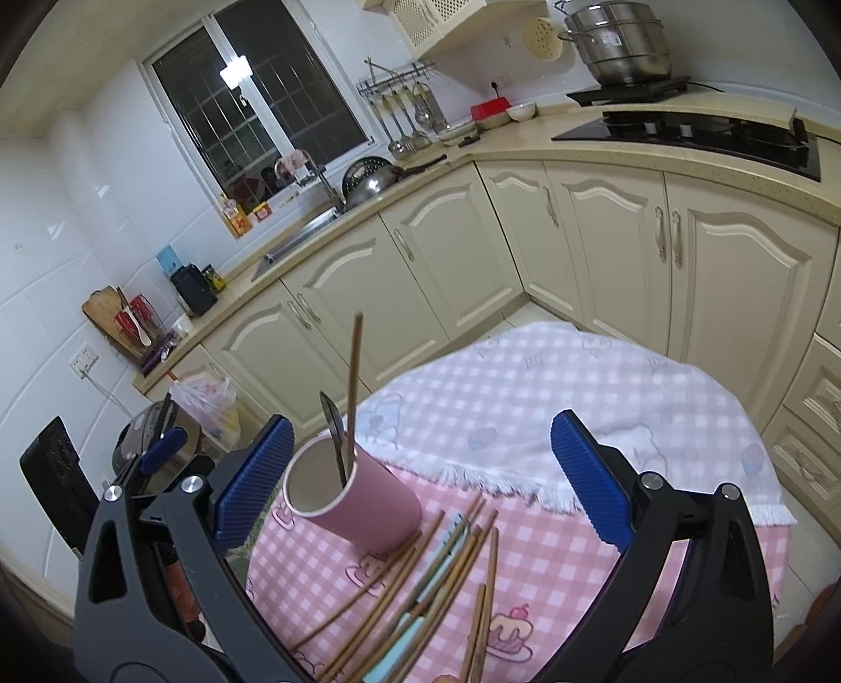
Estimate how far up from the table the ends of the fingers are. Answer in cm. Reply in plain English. The drop is 18.5 centimetres.
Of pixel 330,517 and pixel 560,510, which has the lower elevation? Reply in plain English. Pixel 560,510 is lower.
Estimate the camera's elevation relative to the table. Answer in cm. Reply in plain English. It's 28.1 centimetres up.
